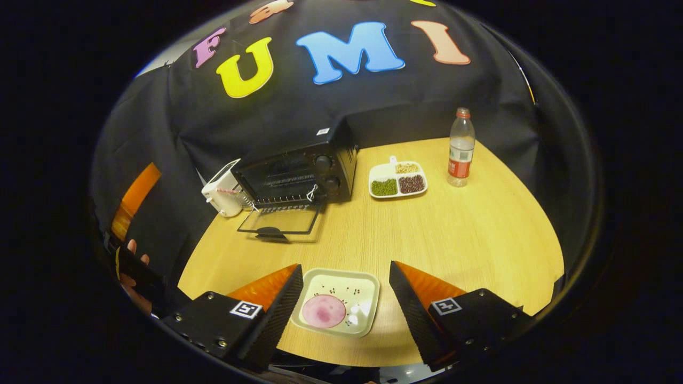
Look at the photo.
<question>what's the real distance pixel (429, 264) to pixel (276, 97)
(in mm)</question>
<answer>Just about 749 mm.</answer>
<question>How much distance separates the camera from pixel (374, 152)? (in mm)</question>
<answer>It's about 633 mm away.</answer>
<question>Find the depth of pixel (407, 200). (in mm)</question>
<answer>395 mm from the camera.</answer>
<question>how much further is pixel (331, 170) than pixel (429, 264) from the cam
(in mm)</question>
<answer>129 mm farther.</answer>
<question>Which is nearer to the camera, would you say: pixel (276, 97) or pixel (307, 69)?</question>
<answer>Pixel (307, 69) is nearer the lens.</answer>
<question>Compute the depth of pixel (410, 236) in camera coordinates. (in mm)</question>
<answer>It's roughly 316 mm from the lens.</answer>
